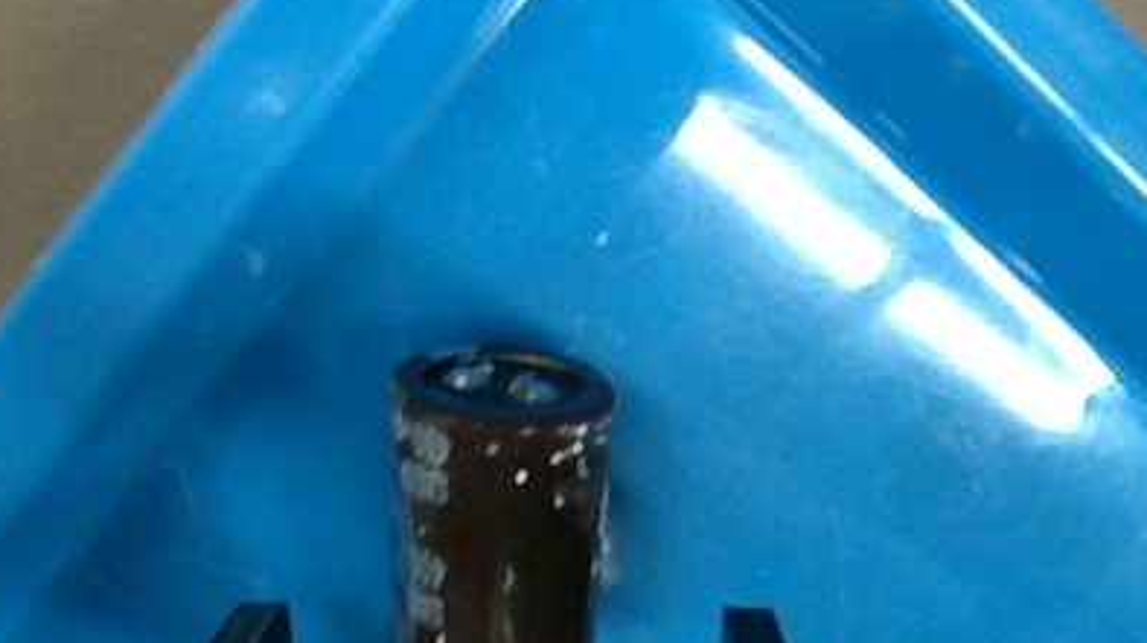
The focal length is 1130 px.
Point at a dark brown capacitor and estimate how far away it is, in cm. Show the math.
Position in the image: (496, 586)
Edge pixels: (402, 595), (594, 601)
Size in pixels = √((594 − 402)² + (601 − 595)²) = 192 px
Actual size ≈ 2.4 cm
Depth = focal length × actual size ÷ size in pixels = 1130 × 2.4 ÷ 192 = 14.1 cm
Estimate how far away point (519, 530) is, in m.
0.13
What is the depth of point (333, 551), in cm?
16.4
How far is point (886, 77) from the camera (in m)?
0.15
